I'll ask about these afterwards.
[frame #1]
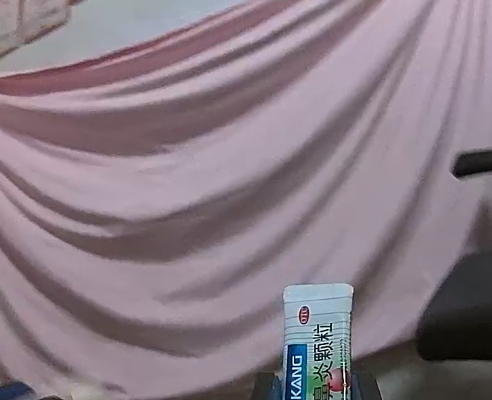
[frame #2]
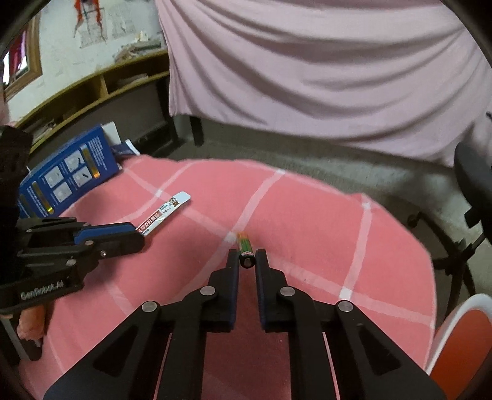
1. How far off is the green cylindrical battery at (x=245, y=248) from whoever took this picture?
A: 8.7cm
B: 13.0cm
B
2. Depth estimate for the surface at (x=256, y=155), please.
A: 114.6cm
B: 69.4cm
A
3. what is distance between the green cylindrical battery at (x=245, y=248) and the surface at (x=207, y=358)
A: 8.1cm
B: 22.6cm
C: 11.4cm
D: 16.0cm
A
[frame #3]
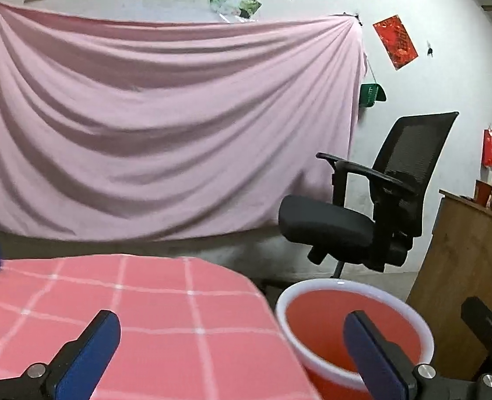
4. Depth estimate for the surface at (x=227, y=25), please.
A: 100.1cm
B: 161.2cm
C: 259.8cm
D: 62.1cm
A
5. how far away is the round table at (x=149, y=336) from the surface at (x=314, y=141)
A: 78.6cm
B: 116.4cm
B
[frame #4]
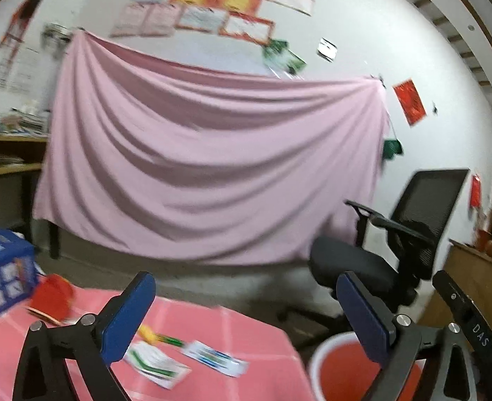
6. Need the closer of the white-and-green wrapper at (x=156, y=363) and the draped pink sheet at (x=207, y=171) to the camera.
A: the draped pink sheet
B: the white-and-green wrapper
B
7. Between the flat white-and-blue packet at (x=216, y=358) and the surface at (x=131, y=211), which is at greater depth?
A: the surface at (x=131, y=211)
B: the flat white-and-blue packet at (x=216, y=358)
A
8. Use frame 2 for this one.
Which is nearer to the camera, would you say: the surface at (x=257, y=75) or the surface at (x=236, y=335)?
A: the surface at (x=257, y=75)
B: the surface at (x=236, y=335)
B
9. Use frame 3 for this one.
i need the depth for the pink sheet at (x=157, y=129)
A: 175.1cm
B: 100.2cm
B
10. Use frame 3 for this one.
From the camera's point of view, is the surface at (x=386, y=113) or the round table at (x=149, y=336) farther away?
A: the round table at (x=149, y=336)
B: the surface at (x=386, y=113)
B
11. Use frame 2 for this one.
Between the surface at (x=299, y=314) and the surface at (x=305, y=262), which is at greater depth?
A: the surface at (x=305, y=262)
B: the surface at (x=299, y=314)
A
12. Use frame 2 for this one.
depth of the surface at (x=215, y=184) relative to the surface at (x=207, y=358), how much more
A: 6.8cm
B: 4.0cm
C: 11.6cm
C
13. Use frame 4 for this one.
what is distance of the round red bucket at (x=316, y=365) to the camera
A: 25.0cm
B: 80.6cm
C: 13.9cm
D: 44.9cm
A
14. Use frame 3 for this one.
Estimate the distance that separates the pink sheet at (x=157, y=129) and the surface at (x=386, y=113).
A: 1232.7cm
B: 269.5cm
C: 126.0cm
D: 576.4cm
C
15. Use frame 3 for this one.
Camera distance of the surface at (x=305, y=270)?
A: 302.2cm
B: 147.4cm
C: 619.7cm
B
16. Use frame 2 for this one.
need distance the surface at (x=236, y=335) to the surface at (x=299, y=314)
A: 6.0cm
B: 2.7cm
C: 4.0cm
A
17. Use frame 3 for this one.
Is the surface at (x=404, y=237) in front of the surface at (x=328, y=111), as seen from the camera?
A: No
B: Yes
B
